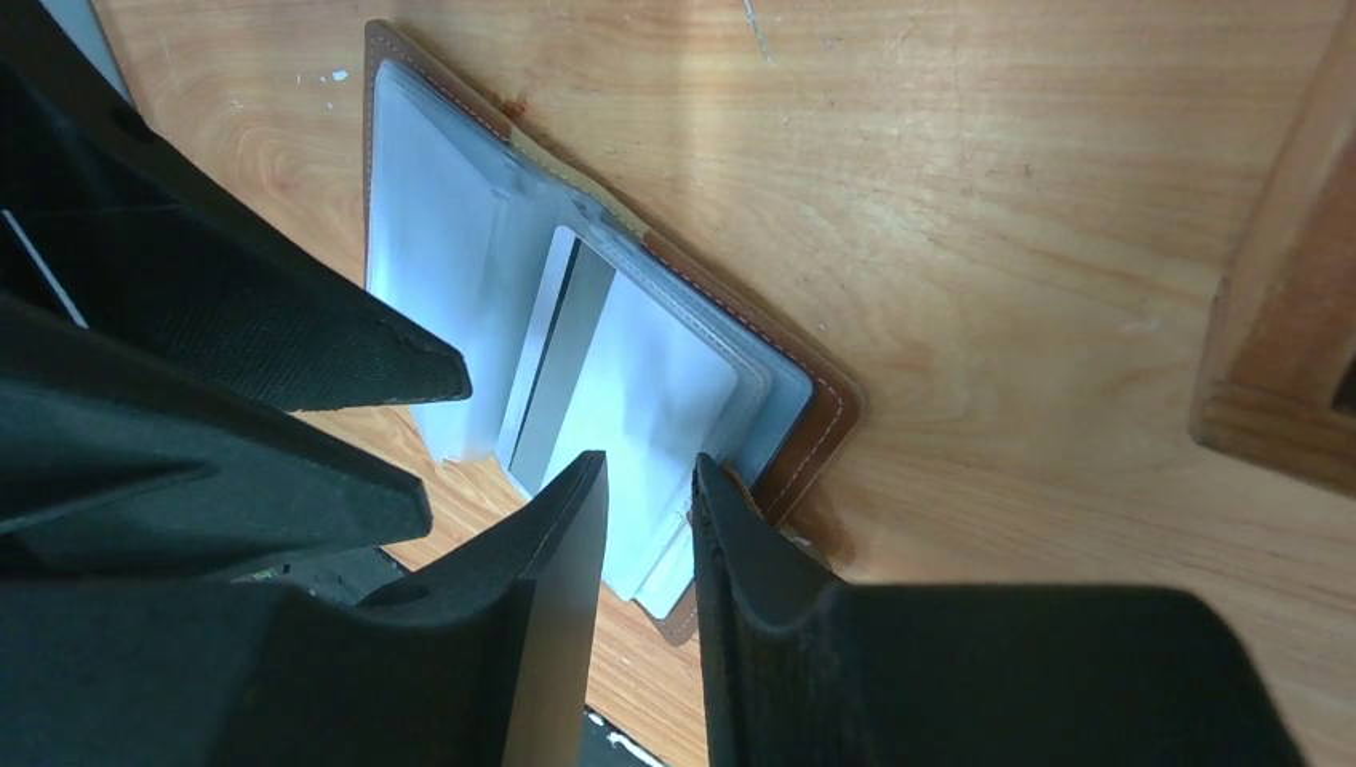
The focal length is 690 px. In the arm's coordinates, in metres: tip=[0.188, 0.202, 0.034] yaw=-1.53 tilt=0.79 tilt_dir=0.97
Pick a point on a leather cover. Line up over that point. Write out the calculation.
Leather cover: pixel (830, 416)
Spot straight below the gripper: (671, 452)
Offset right in the picture ≈ 0.034 m
Offset up in the picture ≈ 0.019 m
Picture right, in the arm's axes = (cos(yaw), sin(yaw)) = (cos(-1.53), sin(-1.53)) = (0.041, -0.999)
Picture up, in the arm's axes = (-sin(yaw), cos(yaw)) = (0.999, 0.041)
Move = offset right × picture right + offset up × picture up = 0.034 × (0.041, -0.999) + 0.019 × (0.999, 0.041) = (0.020, -0.033) m
New position = tip + move = (0.188, 0.202) + (0.020, -0.033) = (0.208, 0.169) m
Length of the move = √(0.020² + (-0.033)²) = 0.039 m
Lined up before moving (within 0.02 m)? 0.039 ≥ 0.02, so no
